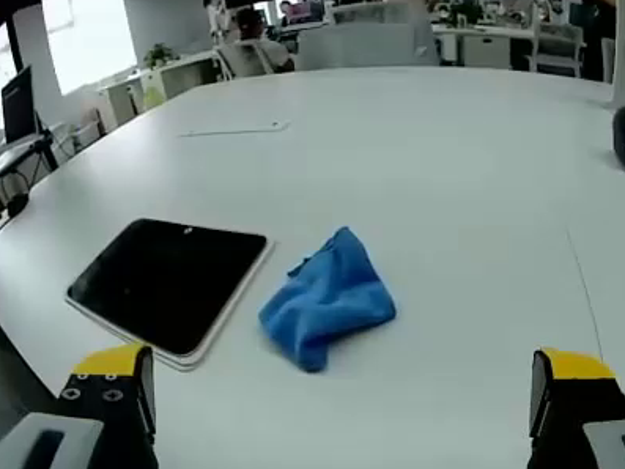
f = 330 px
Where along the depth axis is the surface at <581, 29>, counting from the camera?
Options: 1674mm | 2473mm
1674mm
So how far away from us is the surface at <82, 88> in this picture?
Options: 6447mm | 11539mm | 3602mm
3602mm
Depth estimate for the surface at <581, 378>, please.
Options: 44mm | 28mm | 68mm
68mm
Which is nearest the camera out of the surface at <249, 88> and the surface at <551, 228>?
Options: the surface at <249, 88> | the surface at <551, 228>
the surface at <551, 228>
